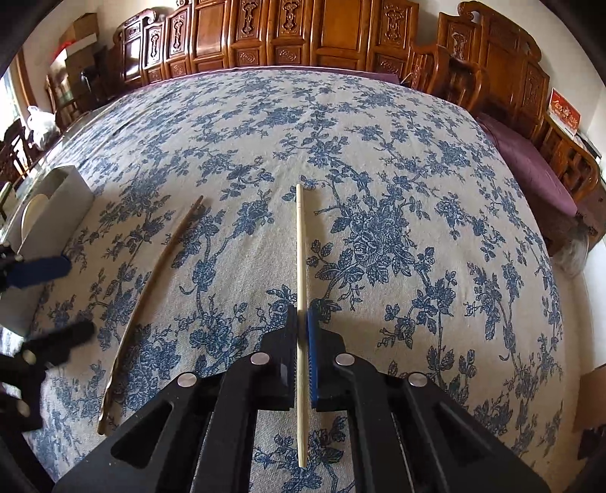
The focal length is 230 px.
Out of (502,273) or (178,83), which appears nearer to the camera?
(502,273)

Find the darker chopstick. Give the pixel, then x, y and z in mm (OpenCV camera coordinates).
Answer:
[158, 263], at (-106, 6, 150)

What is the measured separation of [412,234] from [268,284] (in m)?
0.11

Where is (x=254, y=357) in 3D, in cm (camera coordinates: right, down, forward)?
(-1.7, 3.7, 7.8)

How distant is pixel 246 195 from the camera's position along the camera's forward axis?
18.4cm

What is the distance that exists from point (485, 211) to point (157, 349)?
0.30m

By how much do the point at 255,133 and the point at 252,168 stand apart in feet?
0.23

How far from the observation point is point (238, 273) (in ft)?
0.48

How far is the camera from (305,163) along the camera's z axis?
0.678 ft

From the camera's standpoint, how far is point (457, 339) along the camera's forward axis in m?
0.12

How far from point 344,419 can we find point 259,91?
45.2 cm

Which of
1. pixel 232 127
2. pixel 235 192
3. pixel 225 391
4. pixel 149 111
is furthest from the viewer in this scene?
pixel 149 111

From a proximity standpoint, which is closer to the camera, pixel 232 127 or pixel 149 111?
pixel 232 127

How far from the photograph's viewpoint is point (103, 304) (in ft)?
0.43

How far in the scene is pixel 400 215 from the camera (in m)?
0.17

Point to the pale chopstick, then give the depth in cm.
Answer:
(299,242), 15.3 cm

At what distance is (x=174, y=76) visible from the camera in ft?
3.13

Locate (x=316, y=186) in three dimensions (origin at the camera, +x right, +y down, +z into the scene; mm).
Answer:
(12, -58, 189)

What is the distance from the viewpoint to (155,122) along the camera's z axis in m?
0.29

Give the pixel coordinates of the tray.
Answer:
(52, 204)
